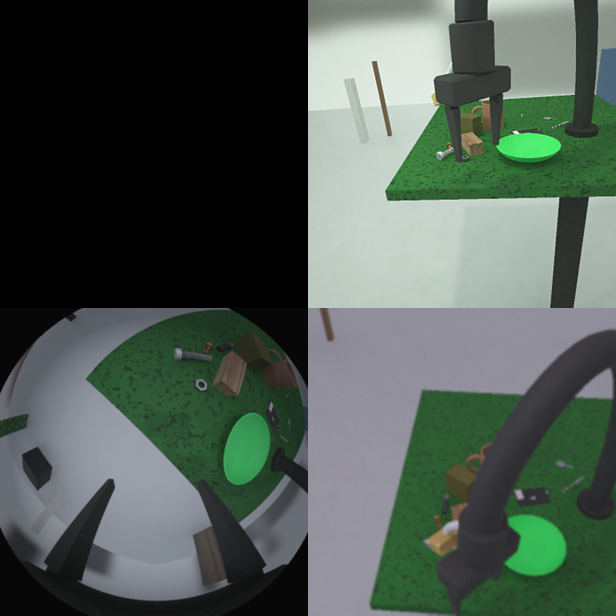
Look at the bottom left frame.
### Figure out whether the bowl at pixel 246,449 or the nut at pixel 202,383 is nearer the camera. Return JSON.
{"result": "nut"}

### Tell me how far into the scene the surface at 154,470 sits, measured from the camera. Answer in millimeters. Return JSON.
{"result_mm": 1250}

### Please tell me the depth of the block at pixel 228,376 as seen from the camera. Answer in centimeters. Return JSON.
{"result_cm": 9.3}

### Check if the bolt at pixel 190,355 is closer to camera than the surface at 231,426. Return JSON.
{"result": true}

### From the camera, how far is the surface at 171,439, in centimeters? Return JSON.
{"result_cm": 17.4}

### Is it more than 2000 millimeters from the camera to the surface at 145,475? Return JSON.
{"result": false}

